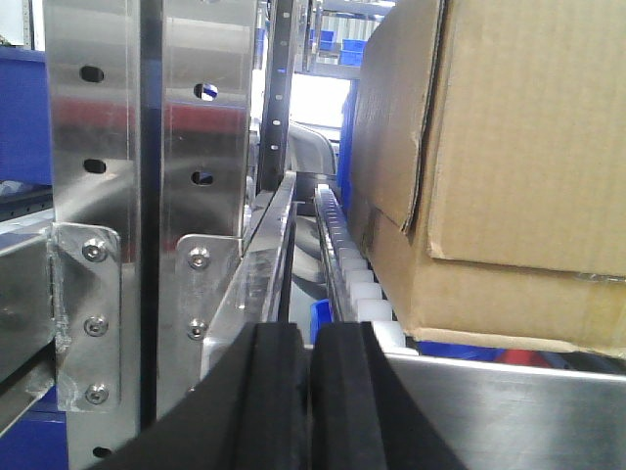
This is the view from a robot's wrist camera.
<question>Which lies at the greater depth: the surface at column 516, row 451 or the surface at column 68, row 280?</question>
<answer>the surface at column 68, row 280</answer>
<question>Report the point-to-point distance between the surface at column 516, row 451 and the surface at column 68, row 280. (in inches) Round it.</question>
<answer>10 in</answer>
<question>Camera distance of the surface at column 106, row 433? (in inches) Round it.</question>
<answer>12 in</answer>
<question>So how far away from us is the surface at column 136, row 208 in this picture? (in inches) Round it.</question>
<answer>11 in</answer>
<question>how far is it the surface at column 144, row 188 to the surface at column 106, row 433
(in inches) Round it.</question>
<answer>7 in</answer>
<question>What's the z-distance of the surface at column 144, row 188 from the camera? (in inches) Round it.</question>
<answer>11 in</answer>
<question>What depth would a depth sensor at the camera report for the surface at column 104, row 254? (in inches) Round it.</question>
<answer>11 in</answer>
